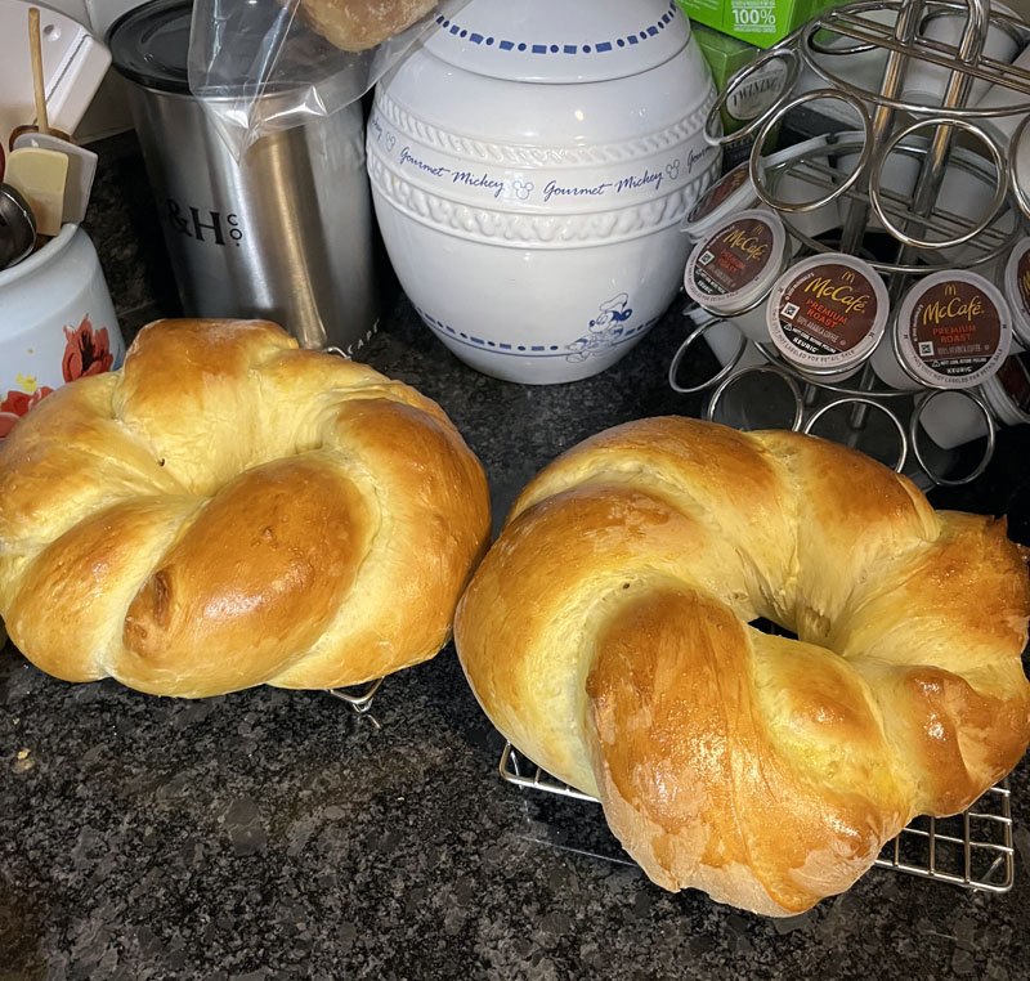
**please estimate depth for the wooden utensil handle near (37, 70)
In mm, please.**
983 mm

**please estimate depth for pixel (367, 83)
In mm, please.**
1042 mm

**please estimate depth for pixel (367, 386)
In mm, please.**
961 mm

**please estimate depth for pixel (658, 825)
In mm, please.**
768 mm

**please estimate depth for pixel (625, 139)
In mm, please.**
1000 mm

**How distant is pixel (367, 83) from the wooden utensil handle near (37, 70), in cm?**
21.4 cm

